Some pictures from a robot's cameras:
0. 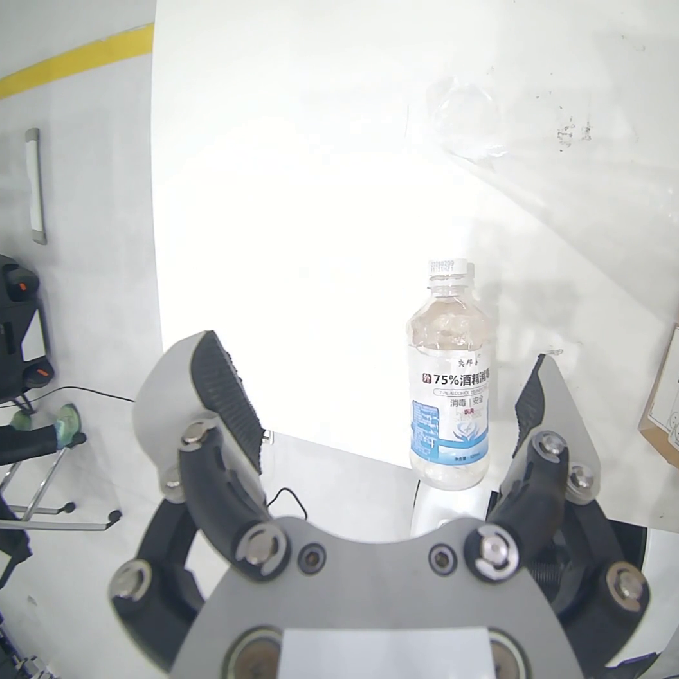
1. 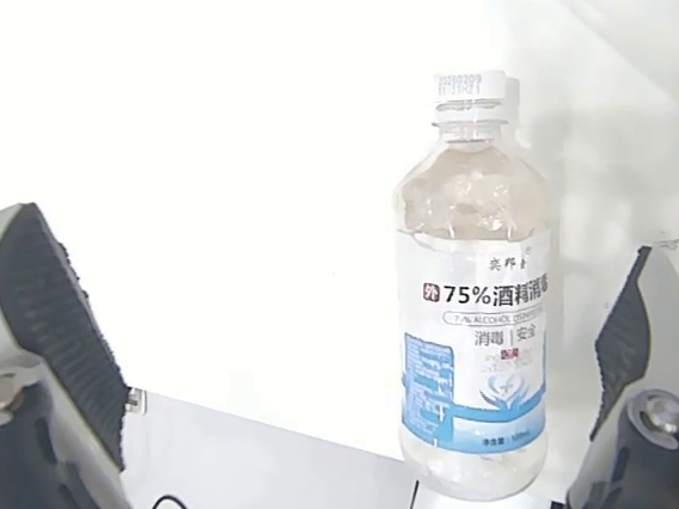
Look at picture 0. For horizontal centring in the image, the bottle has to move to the left.
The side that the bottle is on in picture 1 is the right.
